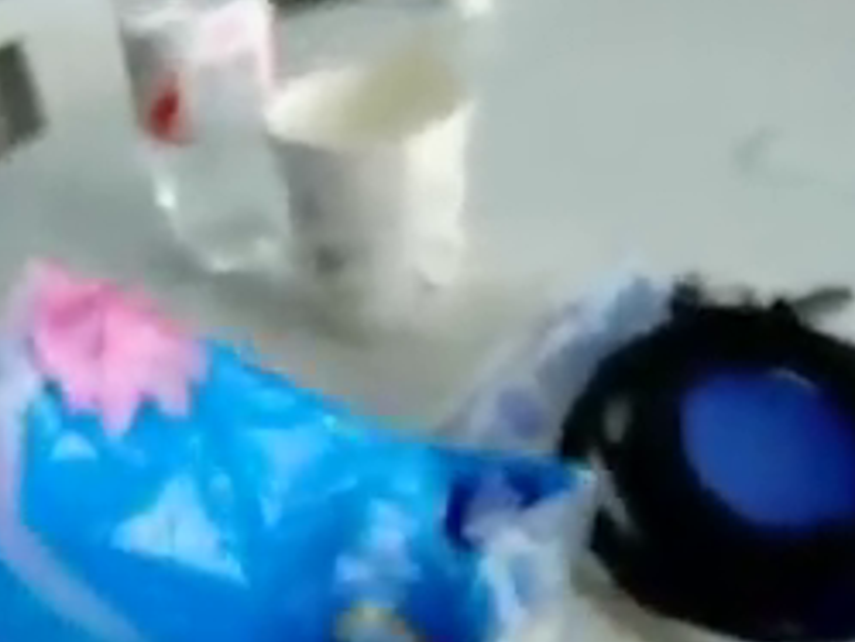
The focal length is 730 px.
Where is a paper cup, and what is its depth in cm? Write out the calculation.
Position in the image: (396, 262)
Endpoints: (291, 210), (466, 175)
Span in pixels = √((466 - 291)² + (210 - 175)²) = 178 px
Actual span ≈ 5.6 cm
Depth = focal length · actual span / span in pixels = 730 · 5.6 / 178 = 23.0 cm
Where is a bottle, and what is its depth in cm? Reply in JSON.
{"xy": [197, 8], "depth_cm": 22.2}
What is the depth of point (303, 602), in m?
0.12
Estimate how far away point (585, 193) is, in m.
0.33
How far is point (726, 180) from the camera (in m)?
0.33
